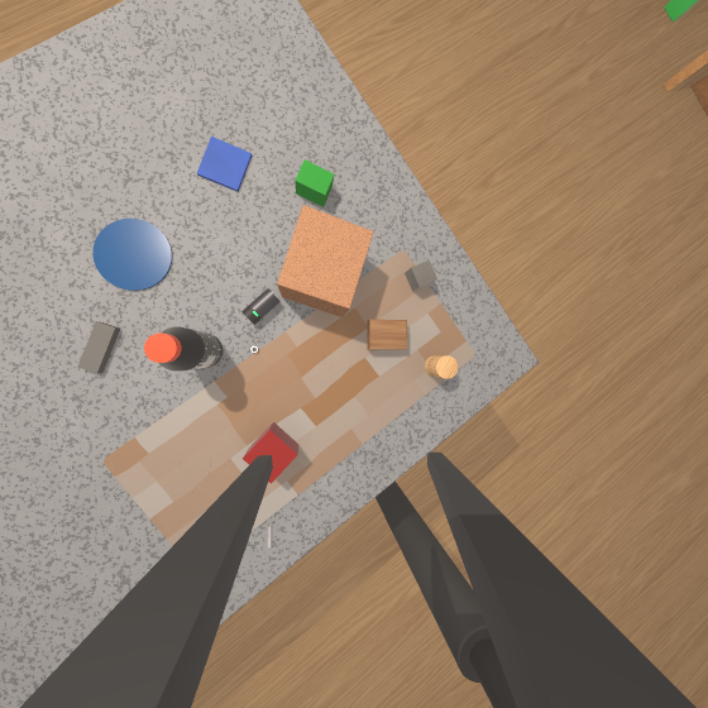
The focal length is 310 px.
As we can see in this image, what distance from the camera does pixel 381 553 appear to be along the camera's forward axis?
1.335m

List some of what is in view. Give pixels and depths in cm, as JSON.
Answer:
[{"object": "battery", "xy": [261, 306], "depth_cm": 44.1}, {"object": "cube", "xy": [274, 446], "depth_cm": 41.7}, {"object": "block", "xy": [387, 335], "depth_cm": 46.9}, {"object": "box", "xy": [324, 262], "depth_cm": 39.0}, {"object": "cylinder", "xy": [441, 367], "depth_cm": 45.8}, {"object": "bottle", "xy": [183, 349], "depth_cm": 33.8}]

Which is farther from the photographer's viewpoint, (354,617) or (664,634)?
(664,634)

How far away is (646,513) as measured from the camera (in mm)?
1538

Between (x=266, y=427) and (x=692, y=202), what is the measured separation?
2334 mm

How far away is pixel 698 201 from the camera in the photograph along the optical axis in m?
1.598

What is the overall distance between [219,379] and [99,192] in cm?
30.5

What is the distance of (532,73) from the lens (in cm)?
145.9

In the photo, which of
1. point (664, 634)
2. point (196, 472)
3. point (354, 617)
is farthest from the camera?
point (664, 634)

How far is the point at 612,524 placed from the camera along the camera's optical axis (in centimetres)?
150.8

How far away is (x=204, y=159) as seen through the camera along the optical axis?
1.478 ft

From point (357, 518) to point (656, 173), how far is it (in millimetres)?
2194

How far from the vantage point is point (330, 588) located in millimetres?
1301

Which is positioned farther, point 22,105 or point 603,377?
point 603,377

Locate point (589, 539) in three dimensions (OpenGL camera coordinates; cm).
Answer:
(111.9, -87.9, -148.9)

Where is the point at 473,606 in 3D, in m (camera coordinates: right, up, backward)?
(0.204, -0.430, -0.535)

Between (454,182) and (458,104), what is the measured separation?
1.160 feet

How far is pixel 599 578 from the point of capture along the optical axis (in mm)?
1496
